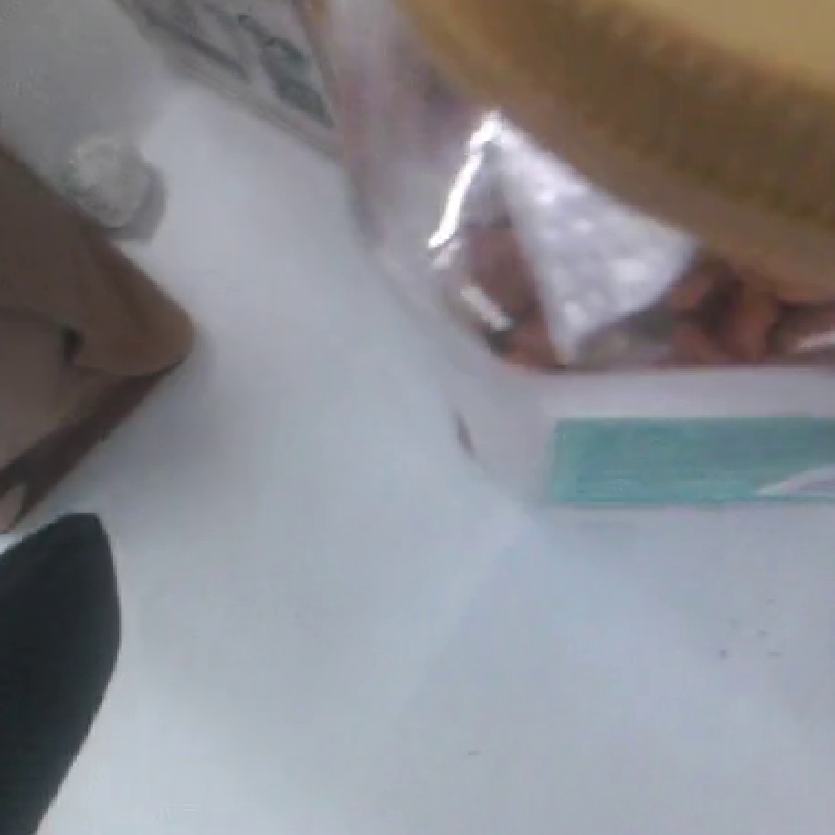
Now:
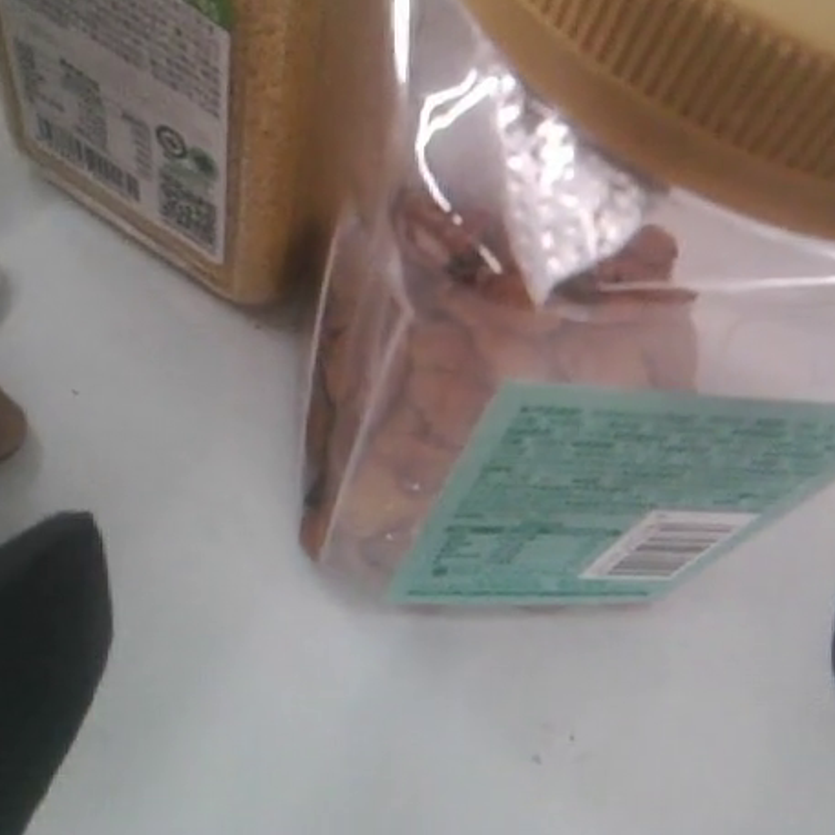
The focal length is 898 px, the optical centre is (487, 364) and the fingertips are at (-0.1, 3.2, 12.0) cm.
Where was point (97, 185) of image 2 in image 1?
[213, 70]
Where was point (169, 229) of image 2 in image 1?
[288, 111]
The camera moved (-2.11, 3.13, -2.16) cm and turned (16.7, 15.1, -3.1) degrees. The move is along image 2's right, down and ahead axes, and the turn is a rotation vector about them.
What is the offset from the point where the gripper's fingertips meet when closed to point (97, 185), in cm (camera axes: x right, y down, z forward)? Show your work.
Match in image 1: (213, 70)
Lens distortion: small
With the camera's turn undone = (213, 70) rotated by (-16.7, -15.1, 3.1) degrees = (-40, 303)
Parallax in x = -40 − 97 = -137 px
Pixels from centre = -40 − 487 = -527 px
Depth = (focal length × move right − pixels from centre × move ahead) / parallax = (898 × (-2.11) − (-527) × (-2.16)) / (-137) = (-1894.78 − 1138.32) / (-137) = -3033.1 / (-137) = 22.1 cm
Right of the camera = (x − centre x) × depth / focal length = (97 − 487) × 22.1 / 898 = -9.6 cm
Down from the camera = (y − centre y) × depth / focal length = (185 − 364) × 22.1 / 898 = -4.4 cm
From the fingertips = (right, down, depth) − fingertips = (-9.6, -4.4, 22.1) − (-0.1, 3.2, 12.0) = (-9.5, -7.6, 10.1) cm
Would closing now pinch that exact spot? no
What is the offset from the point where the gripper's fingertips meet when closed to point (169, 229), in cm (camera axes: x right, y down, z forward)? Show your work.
Match in image 1: (288, 111)
Lens distortion: small
With the camera's turn undone = (288, 111) rotated by (-16.7, -15.1, 3.1) degrees = (39, 352)
Parallax in x = 39 − 169 = -130 px
Pixels from centre = 39 − 487 = -448 px
Depth = (focal length × move right − pixels from centre × move ahead) / parallax = (898 × (-2.11) − (-448) × (-2.16)) / (-130) = (-1894.78 − 967.68) / (-130) = -2862.46 / (-130) = 22.0 cm
Right of the camera = (x − centre x) × depth / focal length = (169 − 487) × 22.0 / 898 = -7.8 cm
Down from the camera = (y − centre y) × depth / focal length = (229 − 364) × 22.0 / 898 = -3.3 cm
From the fingertips = (right, down, depth) − fingertips = (-7.8, -3.3, 22.0) − (-0.1, 3.2, 12.0) = (-7.7, -6.5, 10.0) cm
Would closing now pinch that exact spot? no
